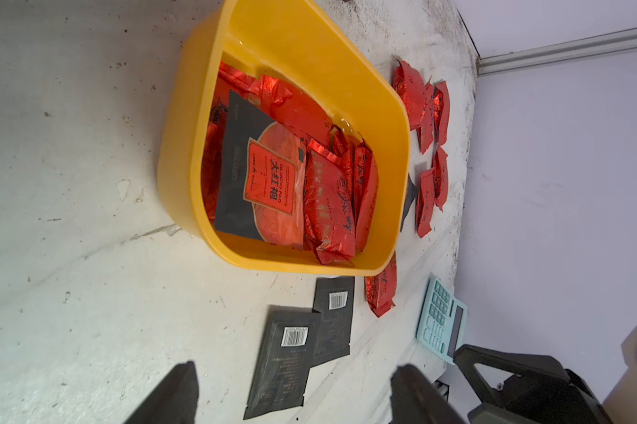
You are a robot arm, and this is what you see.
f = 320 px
Q: The gripper needs to line up with the red foil pouch at [327, 199]; what side-to-side move does that take (inches)? Leave out the unit. Count left as positive.
A: -0.9
Q: Advance the TCP 20 inches along its approach direction: would it remain short of the red foil pouch at [327, 199]?
A: no
